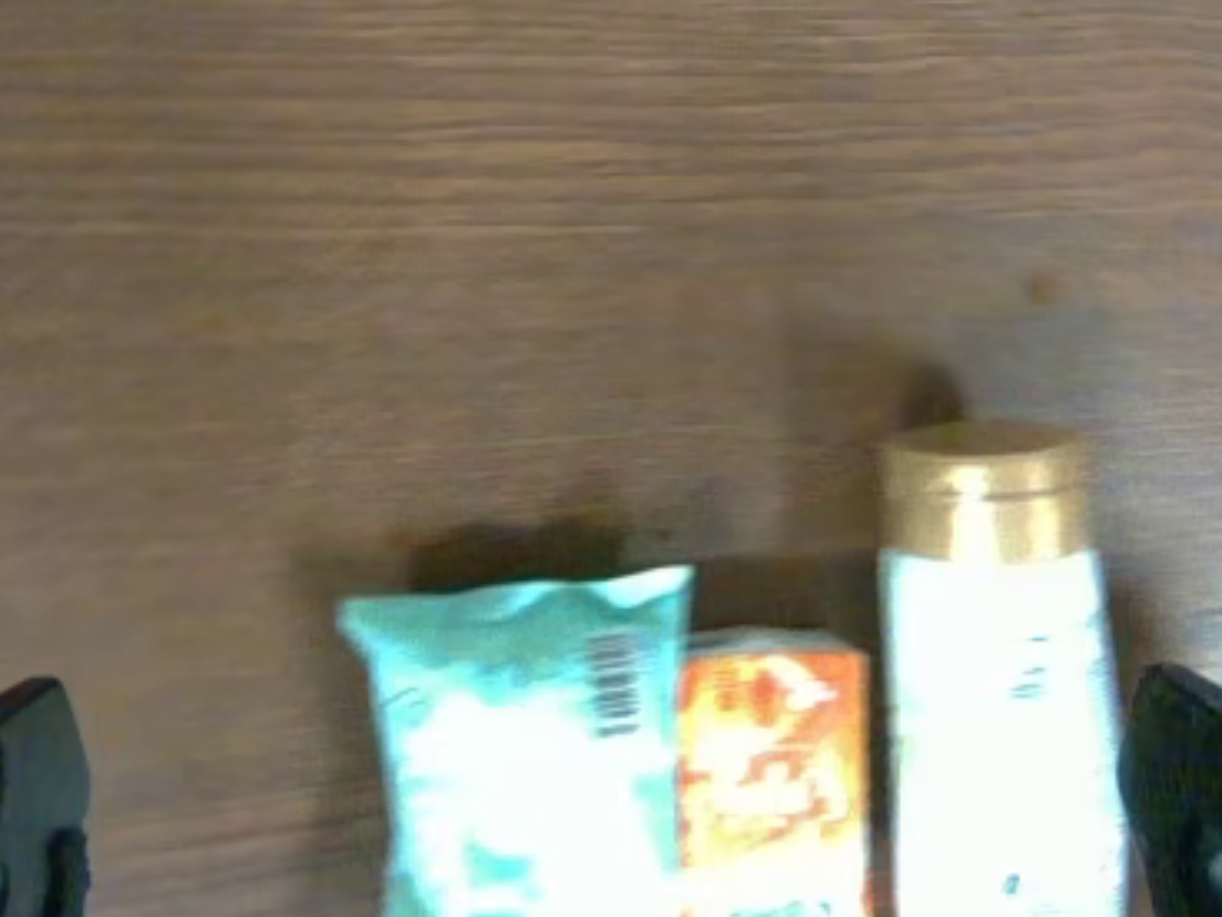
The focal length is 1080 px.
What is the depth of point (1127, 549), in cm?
30.3
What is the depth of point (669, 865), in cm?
25.6
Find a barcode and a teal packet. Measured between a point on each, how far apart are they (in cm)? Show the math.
Barcode: pixel (612, 649), depth ≈ 25.2 cm
Teal packet: pixel (523, 669), depth ≈ 24.8 cm
Difference across the image ≈ 2.1 cm
Depth difference = 25.2 − 24.8 = 0.4 cm
Distance = √(difference across the image² + depth difference²) = √(2.1² + 0.4²) = 2.1 cm
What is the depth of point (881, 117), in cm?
28.9
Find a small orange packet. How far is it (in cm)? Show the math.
Location: (775, 682)
Opposite edges: (679, 787), (865, 787)
Span in pixels = 865 − 679 = 186 px
Real span ≈ 4.7 cm
Depth = focal length × real span ÷ span in pixels = 1080 × 4.7 ÷ 186 = 27.3 cm
